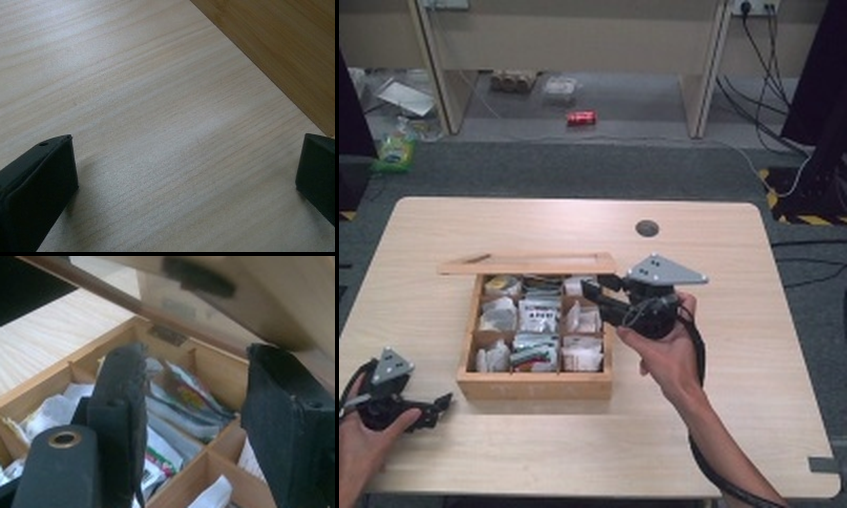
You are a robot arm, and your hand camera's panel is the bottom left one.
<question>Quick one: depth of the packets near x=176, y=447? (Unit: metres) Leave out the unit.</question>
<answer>0.240</answer>
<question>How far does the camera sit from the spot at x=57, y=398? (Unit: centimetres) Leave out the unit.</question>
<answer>28.9</answer>
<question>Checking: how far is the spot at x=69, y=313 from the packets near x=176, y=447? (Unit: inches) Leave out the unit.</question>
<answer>13.2</answer>
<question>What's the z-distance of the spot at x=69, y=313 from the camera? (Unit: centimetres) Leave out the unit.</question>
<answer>51.9</answer>
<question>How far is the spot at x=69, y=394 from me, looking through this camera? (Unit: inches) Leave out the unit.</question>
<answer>11.8</answer>
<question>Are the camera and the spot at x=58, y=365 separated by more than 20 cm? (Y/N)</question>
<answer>Y</answer>
